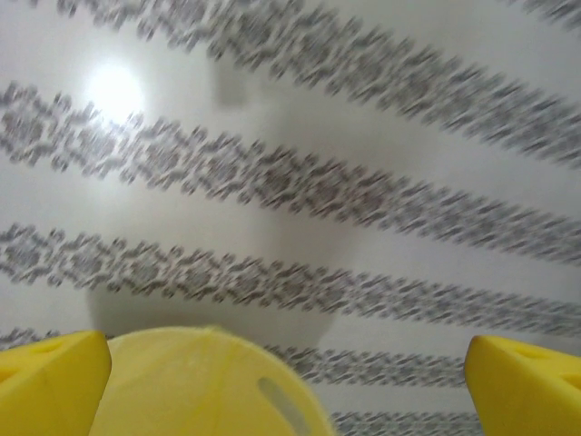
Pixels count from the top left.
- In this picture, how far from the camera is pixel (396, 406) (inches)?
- 24.2 in
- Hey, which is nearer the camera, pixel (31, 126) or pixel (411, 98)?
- Pixel (31, 126)
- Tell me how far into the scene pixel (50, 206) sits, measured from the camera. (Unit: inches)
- 13.8 in
